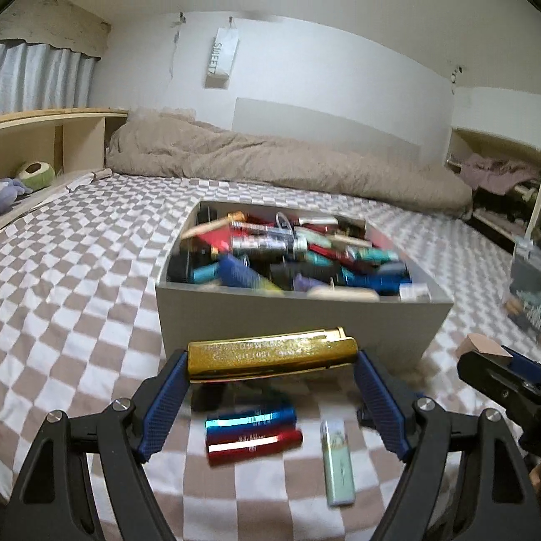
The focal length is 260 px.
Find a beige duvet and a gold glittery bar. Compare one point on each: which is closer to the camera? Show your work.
Beige duvet: pixel (274, 158), depth ≈ 102.4 cm
Gold glittery bar: pixel (269, 354), depth ≈ 11.0 cm
Depths: 11.0 < 102.4
Closer to the camera: gold glittery bar
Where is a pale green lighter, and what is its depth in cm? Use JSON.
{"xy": [338, 466], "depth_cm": 16.3}
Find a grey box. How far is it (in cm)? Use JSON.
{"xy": [303, 321], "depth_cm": 21.0}
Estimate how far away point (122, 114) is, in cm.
89.0
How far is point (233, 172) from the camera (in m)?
0.988
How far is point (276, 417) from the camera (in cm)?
20.4
